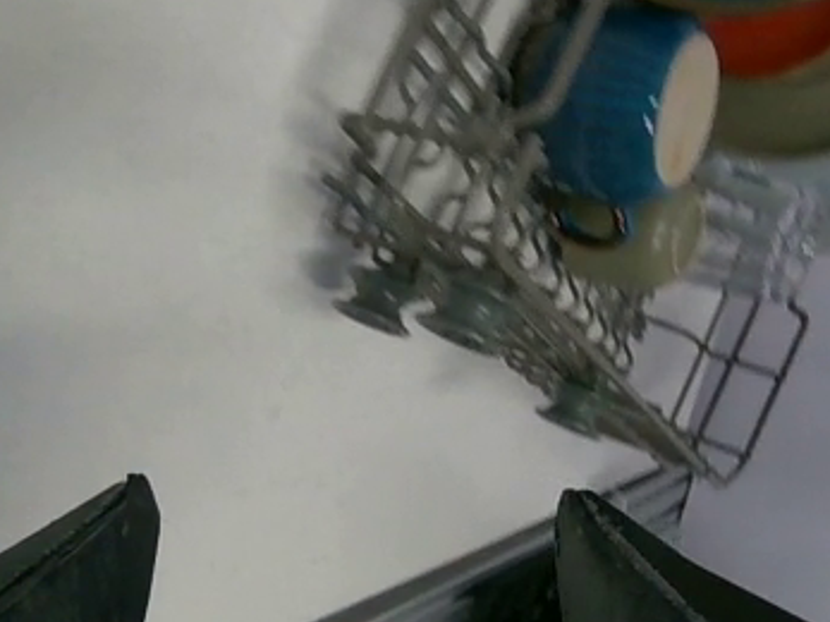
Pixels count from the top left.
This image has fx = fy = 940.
Right now, the blue cup at pixel (625, 139) is 27.0 centimetres from the gripper tips.
